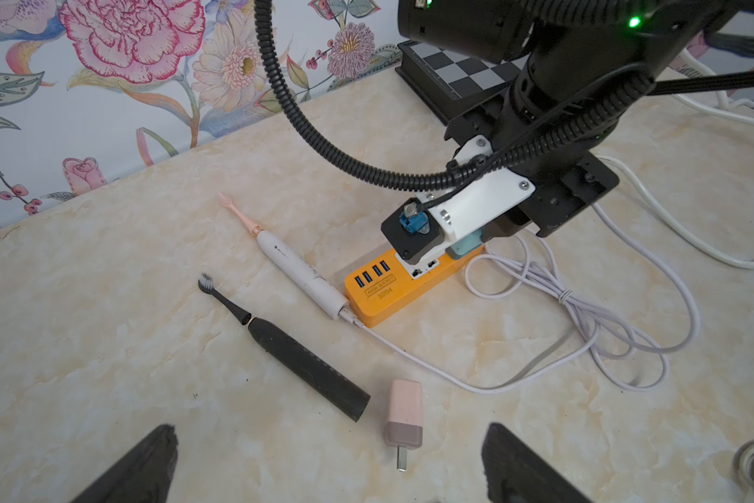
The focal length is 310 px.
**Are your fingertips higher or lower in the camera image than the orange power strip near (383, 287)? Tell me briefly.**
The fingertips are lower in the camera image.

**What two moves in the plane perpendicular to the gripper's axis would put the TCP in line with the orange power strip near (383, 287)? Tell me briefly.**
The gripper should go 2.0 inches right and 2.7 inches down.

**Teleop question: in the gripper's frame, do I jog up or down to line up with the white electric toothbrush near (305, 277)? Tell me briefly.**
You'd move down.

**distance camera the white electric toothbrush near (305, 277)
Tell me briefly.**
I'd estimate 13.2 inches.

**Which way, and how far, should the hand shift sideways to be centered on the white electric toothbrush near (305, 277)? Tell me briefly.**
For the white electric toothbrush near (305, 277): 1.1 inches left.

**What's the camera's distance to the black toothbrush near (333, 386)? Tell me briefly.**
Roughly 10.9 inches from the viewpoint.

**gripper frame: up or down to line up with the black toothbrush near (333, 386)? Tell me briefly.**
Shift down.

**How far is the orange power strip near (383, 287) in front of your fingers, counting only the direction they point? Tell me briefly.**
Something like 8.1 inches.

